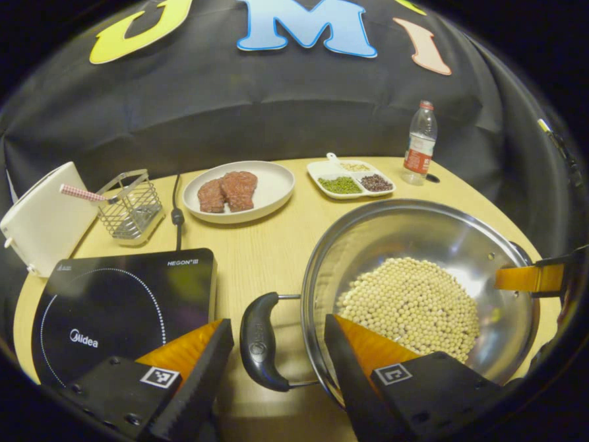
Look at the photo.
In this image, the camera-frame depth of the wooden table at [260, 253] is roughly 0.288 meters.
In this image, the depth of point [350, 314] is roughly 0.192 meters.
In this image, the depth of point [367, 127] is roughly 0.519 meters.
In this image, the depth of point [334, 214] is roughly 0.360 meters.
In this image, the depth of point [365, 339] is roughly 0.107 meters.
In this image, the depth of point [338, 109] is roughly 0.474 meters.
